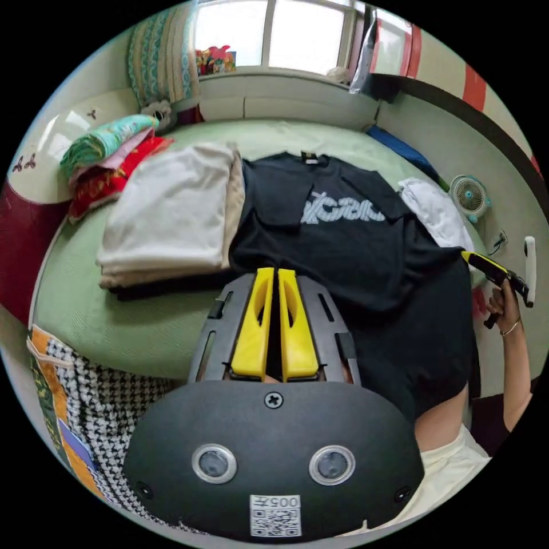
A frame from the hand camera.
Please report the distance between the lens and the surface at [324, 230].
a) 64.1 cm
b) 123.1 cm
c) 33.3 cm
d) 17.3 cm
c
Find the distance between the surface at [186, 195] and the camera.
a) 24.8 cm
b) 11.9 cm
a
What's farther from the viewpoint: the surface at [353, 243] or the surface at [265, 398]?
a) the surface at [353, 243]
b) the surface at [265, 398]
a
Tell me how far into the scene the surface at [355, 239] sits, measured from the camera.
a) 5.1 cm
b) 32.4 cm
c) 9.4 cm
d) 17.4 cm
b
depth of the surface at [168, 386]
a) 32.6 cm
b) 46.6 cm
b
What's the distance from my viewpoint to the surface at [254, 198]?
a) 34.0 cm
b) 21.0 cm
a
